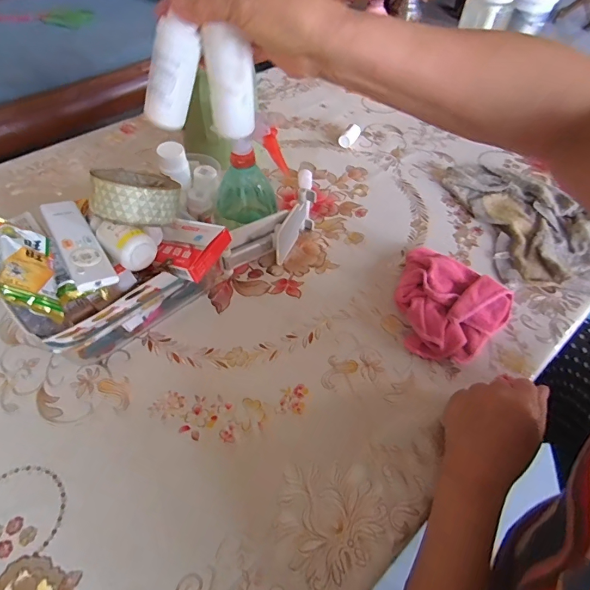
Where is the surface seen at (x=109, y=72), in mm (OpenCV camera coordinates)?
(-568, -681, 1212)

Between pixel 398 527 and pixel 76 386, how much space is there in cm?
35.7

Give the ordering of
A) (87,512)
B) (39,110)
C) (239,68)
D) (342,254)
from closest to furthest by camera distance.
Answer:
(239,68) < (87,512) < (342,254) < (39,110)

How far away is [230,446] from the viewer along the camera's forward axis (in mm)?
399

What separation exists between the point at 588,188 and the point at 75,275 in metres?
0.432

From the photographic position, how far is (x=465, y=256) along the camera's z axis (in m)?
0.571

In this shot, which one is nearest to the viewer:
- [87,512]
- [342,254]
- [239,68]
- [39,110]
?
[239,68]

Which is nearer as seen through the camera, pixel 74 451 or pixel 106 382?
pixel 74 451

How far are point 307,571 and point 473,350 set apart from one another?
0.290 metres

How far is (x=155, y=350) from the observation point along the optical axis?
0.460m

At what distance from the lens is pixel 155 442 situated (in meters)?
0.397

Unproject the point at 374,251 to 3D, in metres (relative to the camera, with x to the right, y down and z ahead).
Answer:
(0.115, -0.063, 0.572)

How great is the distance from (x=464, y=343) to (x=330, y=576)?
0.276 metres

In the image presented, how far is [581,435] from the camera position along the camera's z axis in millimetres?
541

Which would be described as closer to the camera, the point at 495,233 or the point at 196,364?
the point at 196,364

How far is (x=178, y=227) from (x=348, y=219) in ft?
0.856

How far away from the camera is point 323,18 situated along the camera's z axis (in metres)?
0.268

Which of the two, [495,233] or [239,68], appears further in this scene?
[495,233]

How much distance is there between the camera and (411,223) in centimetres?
61.0

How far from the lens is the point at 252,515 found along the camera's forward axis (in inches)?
14.27

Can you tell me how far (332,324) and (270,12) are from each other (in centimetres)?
32.5

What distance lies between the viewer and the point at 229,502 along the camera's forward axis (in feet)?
1.210

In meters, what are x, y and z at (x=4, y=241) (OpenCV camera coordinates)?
(-0.254, -0.047, 0.346)
